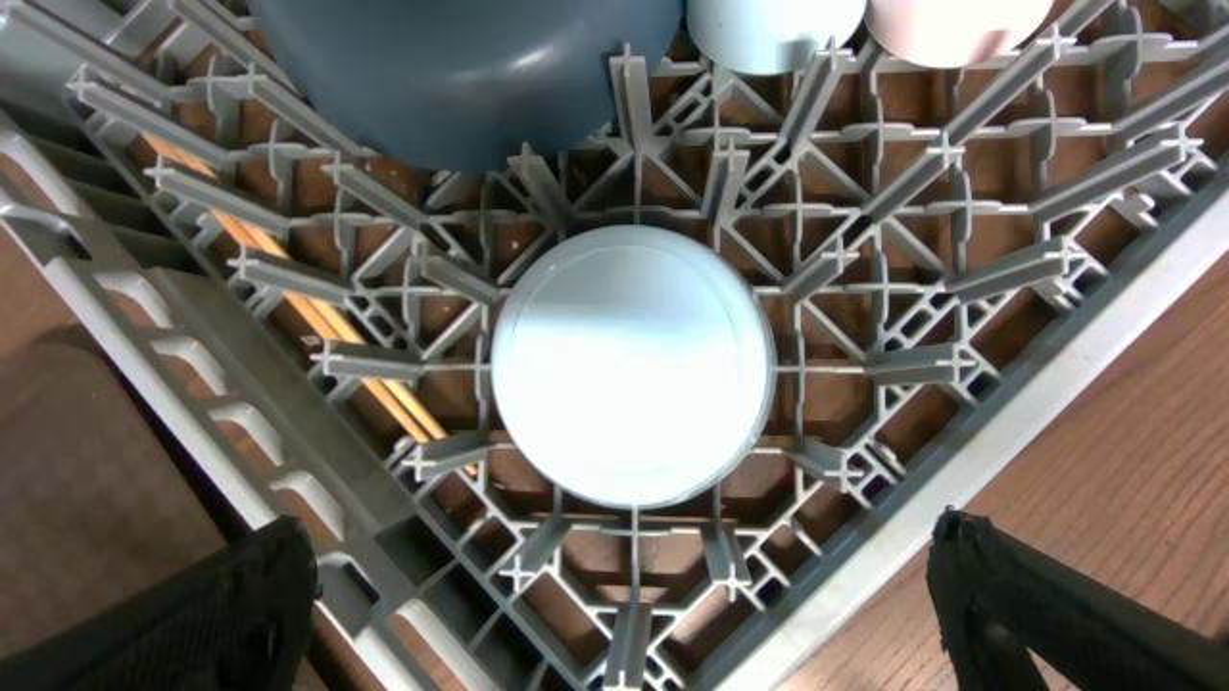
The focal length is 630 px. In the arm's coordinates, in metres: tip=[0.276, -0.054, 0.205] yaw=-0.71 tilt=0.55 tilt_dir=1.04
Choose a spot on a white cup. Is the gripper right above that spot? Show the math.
White cup: pixel (761, 37)
Going straight down, the gripper lands at: (649, 481)
Gap right in the image ≈ 0.044 m
Gap up in the image ≈ 0.175 m
Image right, in the arm's axes = (cos(yaw), sin(yaw)) = (cos(-0.71), sin(-0.71)) = (0.758, -0.652)
Image up, in the arm's axes = (-sin(yaw), cos(yaw)) = (0.652, 0.758)
Move = gap right × image right + gap up × image up = 0.044 × (0.758, -0.652) + 0.175 × (0.652, 0.758) = (0.147, 0.104) m
Goal = tip + move = (0.276, -0.054) + (0.147, 0.104) = (0.423, 0.050) m
Length of the move = √(0.147² + 0.104²) = 0.180 m
Lined up (within 0.02 m)? 0.180 ≥ 0.02, so no
